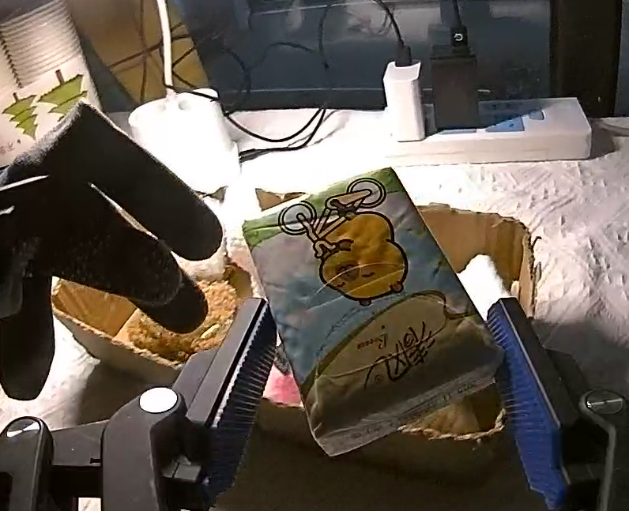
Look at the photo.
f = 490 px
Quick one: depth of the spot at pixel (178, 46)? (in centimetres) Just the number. 51.6
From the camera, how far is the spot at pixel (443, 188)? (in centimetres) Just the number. 37.7
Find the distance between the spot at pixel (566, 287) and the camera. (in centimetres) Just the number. 27.3
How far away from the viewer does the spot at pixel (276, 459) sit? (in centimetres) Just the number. 24.0
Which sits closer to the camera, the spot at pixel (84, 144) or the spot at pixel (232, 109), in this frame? spot at pixel (84, 144)
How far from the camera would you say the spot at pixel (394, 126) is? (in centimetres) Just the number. 39.6
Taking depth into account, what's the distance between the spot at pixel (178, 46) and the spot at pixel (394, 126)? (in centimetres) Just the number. 29.1
